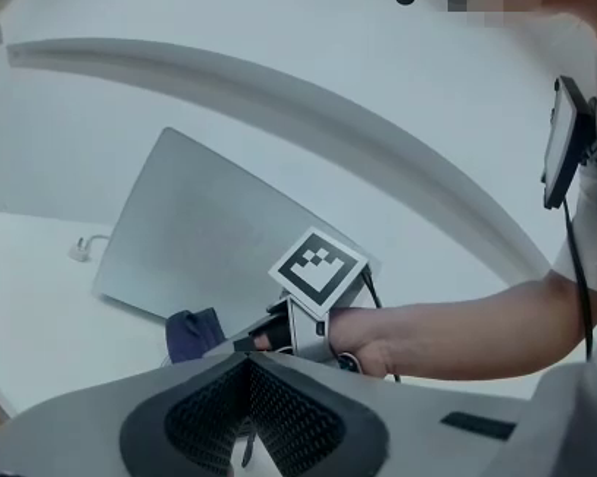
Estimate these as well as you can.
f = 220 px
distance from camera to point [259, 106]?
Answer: Its depth is about 84 centimeters.
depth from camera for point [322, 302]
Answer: 17 centimeters, roughly.
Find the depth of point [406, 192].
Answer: The depth is 91 centimeters.
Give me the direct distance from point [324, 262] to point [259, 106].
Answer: The distance is about 88 centimeters.
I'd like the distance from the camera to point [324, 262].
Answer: It's roughly 19 centimeters from the lens.
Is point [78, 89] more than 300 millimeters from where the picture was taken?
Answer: Yes
